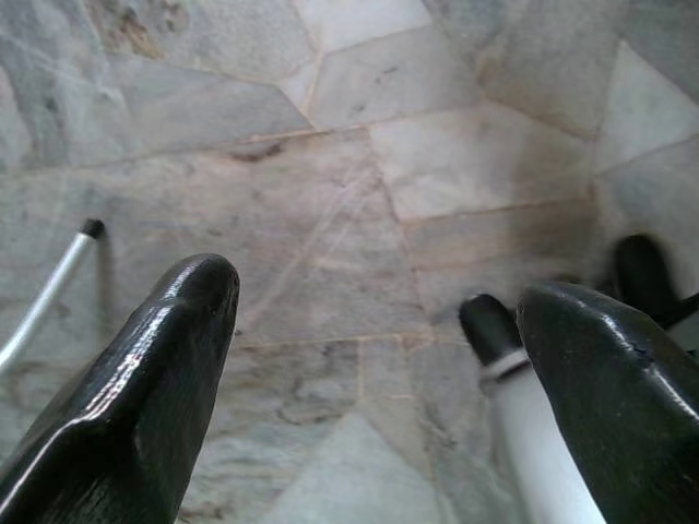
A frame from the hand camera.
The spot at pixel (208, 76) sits 70.7 centimeters from the camera.
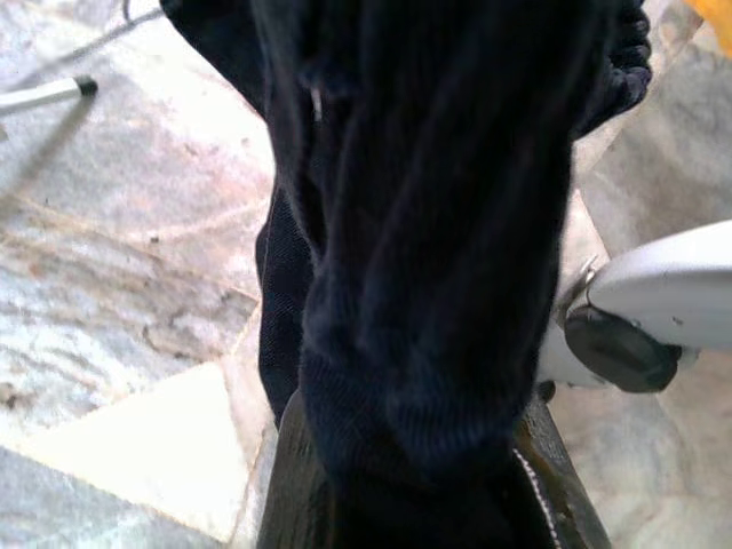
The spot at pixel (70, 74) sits 77.1 centimeters from the camera.
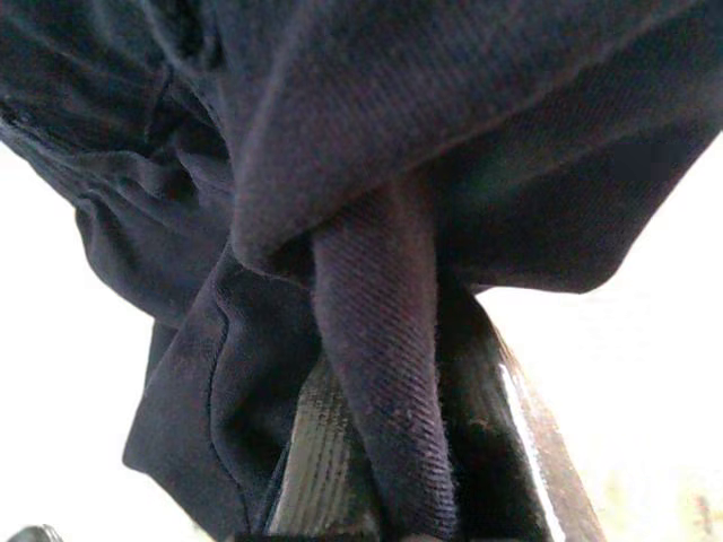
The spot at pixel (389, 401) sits 5.4 centimeters from the camera.
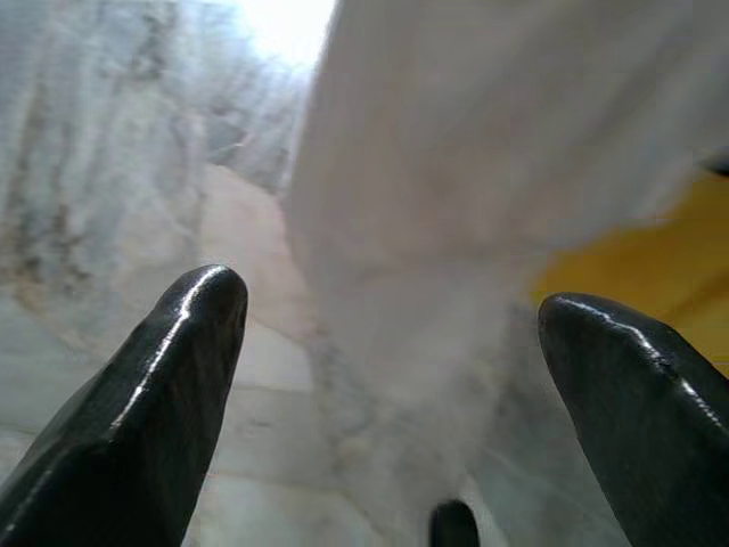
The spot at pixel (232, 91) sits 96.6 centimeters from the camera.
